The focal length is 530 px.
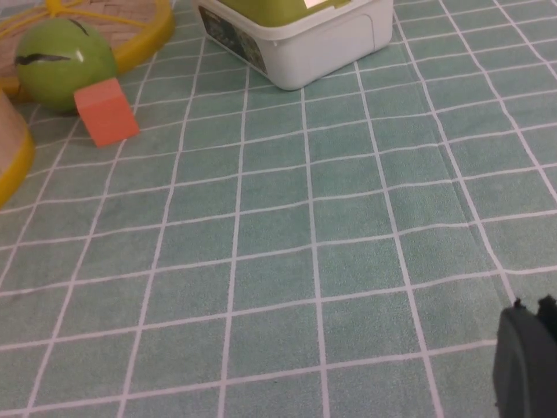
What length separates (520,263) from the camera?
0.887 ft

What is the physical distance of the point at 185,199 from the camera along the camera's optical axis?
367 mm

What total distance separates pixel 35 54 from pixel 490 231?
0.369 metres

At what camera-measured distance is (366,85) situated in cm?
43.0

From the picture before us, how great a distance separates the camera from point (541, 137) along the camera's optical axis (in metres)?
0.341

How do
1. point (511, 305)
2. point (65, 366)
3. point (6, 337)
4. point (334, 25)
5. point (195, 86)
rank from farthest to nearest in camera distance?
point (195, 86) > point (334, 25) > point (6, 337) > point (65, 366) > point (511, 305)

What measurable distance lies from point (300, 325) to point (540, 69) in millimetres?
288

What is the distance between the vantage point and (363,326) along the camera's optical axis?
10.29 inches

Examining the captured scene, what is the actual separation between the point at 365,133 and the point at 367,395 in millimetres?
204

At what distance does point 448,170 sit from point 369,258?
3.54 inches

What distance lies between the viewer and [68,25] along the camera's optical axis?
0.449m

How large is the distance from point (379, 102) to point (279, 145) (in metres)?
0.087

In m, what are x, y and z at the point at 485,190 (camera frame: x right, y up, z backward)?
(0.127, 0.012, -0.315)

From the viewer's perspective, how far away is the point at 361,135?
0.381 metres

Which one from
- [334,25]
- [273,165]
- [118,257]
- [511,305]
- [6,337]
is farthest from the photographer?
[334,25]

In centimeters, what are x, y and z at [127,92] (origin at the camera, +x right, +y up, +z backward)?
(-13.7, 10.6, -49.7)

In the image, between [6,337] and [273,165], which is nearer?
[6,337]

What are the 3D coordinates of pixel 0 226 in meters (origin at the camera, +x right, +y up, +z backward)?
(-0.191, -0.012, -0.384)

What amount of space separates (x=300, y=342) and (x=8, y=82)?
40.1 centimetres

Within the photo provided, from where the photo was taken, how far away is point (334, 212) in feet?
1.073

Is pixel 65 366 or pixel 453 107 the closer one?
pixel 65 366

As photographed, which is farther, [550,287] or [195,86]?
[195,86]

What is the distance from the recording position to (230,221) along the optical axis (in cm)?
34.1
